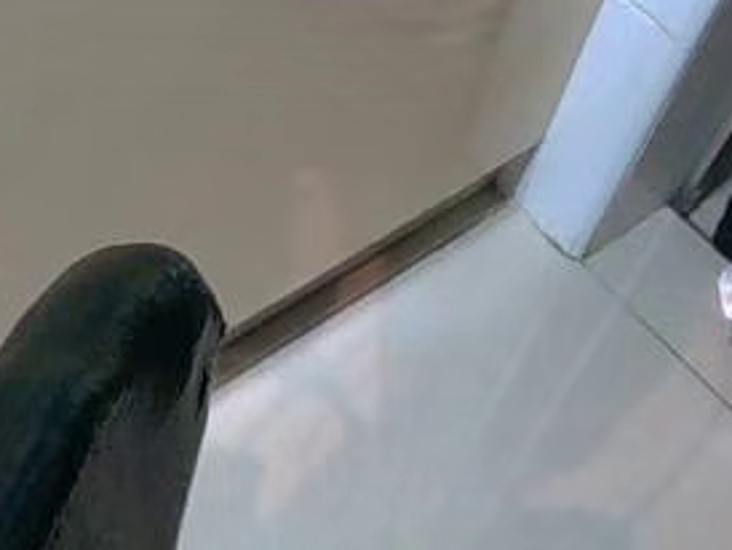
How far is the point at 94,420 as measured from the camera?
0.236ft

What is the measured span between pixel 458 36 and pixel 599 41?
7.05 inches

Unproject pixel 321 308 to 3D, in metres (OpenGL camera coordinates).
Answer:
(-0.040, -0.030, -0.982)

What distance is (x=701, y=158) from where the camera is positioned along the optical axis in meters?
1.047

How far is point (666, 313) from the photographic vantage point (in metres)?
1.044

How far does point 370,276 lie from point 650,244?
0.298m

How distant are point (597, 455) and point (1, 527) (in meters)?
0.934

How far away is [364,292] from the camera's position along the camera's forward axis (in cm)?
99.9

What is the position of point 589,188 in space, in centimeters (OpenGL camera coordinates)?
(20.5, 8.0, -98.3)

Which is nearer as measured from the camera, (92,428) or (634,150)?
(92,428)

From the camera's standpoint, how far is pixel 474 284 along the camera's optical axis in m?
1.024

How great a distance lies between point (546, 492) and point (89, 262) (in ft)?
2.861

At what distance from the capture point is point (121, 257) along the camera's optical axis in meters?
0.099

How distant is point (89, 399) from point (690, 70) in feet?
2.759

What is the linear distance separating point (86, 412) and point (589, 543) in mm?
899

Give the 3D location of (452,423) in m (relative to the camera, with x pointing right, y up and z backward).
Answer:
(0.076, -0.130, -0.952)

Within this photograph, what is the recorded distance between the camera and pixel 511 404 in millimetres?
969

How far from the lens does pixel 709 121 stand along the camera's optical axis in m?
0.972

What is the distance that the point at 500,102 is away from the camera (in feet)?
2.843
